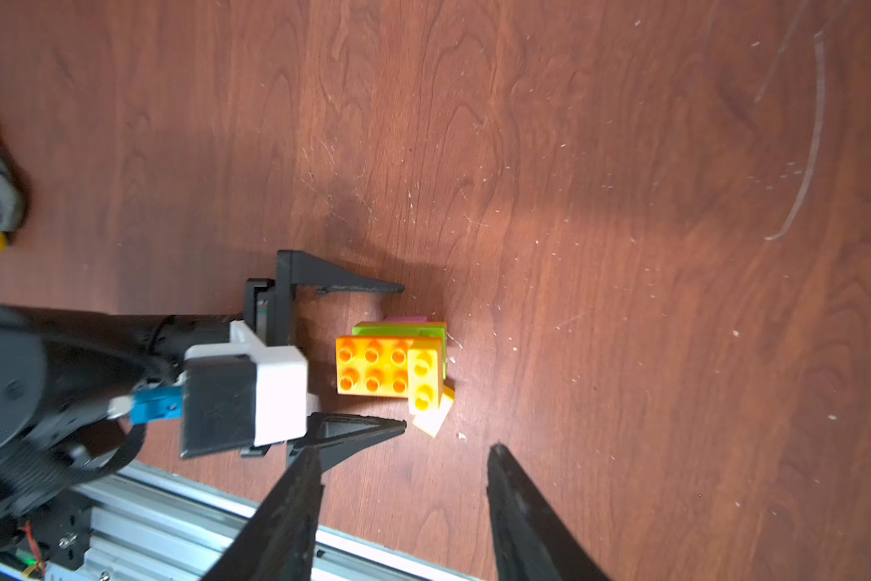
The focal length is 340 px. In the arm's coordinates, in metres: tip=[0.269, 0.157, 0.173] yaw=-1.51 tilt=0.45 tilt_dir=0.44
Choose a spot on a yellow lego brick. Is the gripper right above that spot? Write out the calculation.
Yellow lego brick: at (424, 365)
Where the gripper would land: (439, 358)
Error right in the picture ≈ -0.009 m
Error up in the picture ≈ -0.004 m
Picture right, in the arm's axes = (cos(yaw), sin(yaw)) = (cos(-1.51), sin(-1.51)) = (0.061, -0.998)
Picture up, in the arm's axes = (-sin(yaw), cos(yaw)) = (0.998, 0.061)
Move = error right × picture right + error up × picture up = -0.009 × (0.061, -0.998) + (-0.004) × (0.998, 0.061) = (-0.005, 0.009) m
New position = tip + move = (0.269, 0.157) + (-0.005, 0.009) = (0.264, 0.166) m
Distance to move = √((-0.005)² + 0.009²) = 0.010 m
Lined up (within 0.02 m)? 0.010 < 0.02, so yes
